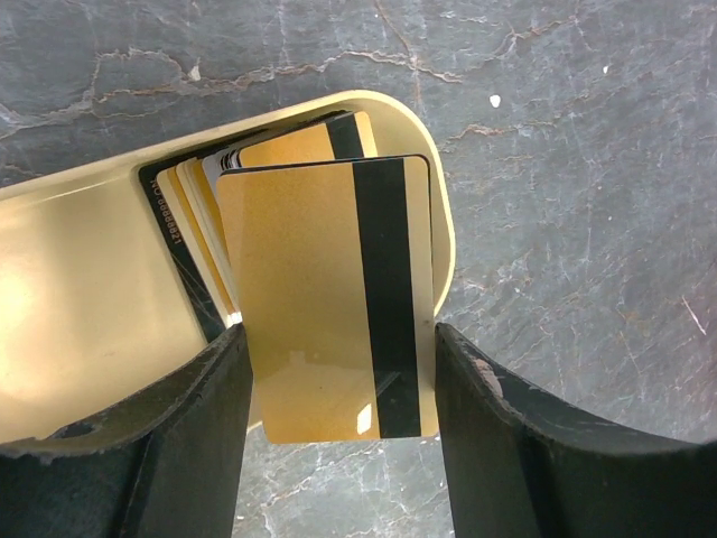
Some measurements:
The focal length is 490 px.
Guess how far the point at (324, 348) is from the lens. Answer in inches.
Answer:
5.4 in
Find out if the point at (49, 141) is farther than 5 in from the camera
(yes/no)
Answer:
yes
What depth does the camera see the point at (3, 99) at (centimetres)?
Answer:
15.1 cm
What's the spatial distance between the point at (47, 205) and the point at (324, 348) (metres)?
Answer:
0.107 m
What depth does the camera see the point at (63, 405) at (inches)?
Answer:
6.8 in
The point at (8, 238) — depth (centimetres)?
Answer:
15.5 cm
